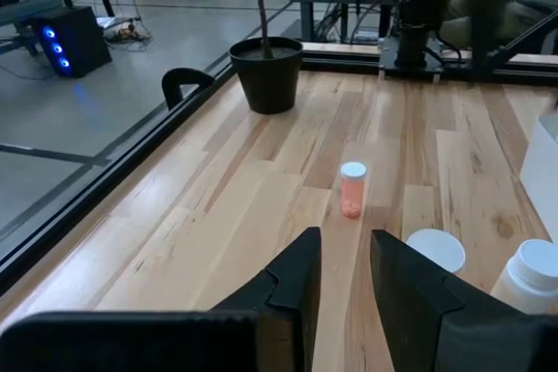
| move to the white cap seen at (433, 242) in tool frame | 7.9 cm right, then 7.5 cm down, then 13.9 cm forward |
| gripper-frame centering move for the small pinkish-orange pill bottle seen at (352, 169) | 2.3 cm right, then 4.5 cm down |
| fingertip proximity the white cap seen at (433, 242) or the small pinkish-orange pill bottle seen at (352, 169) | The white cap |
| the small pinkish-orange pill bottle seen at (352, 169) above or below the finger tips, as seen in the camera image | Above |
